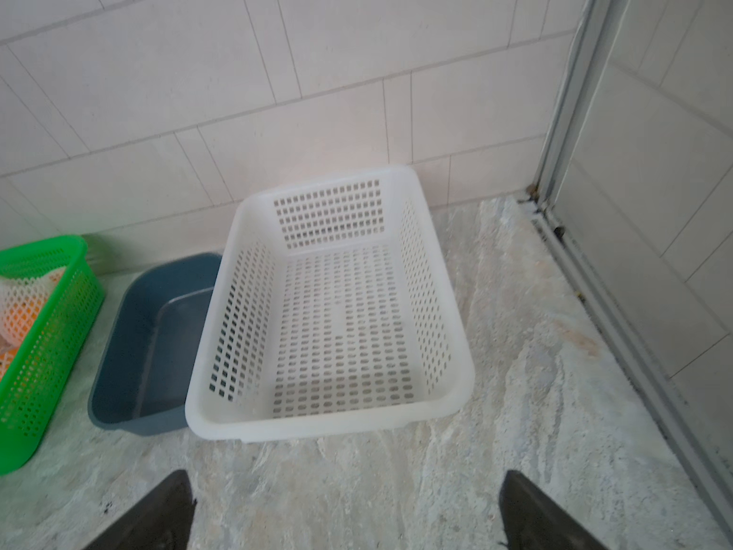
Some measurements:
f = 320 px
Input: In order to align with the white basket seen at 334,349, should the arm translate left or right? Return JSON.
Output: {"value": "left"}
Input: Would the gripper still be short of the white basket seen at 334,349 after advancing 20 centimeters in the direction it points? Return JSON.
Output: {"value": true}
